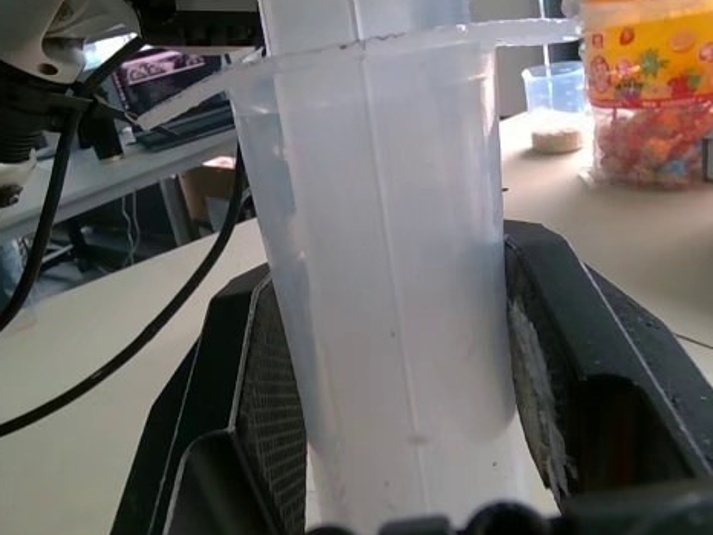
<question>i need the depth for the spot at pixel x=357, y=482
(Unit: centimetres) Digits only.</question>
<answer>9.0</answer>
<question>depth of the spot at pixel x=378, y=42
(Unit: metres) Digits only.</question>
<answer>0.068</answer>
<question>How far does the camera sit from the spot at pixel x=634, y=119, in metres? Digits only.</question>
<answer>0.525</answer>
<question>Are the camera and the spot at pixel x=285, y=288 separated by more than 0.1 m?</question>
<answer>no</answer>
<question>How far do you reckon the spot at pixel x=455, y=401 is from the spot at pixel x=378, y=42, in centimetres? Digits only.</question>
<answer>4.8</answer>
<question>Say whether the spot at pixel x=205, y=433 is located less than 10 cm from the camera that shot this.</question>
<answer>yes</answer>
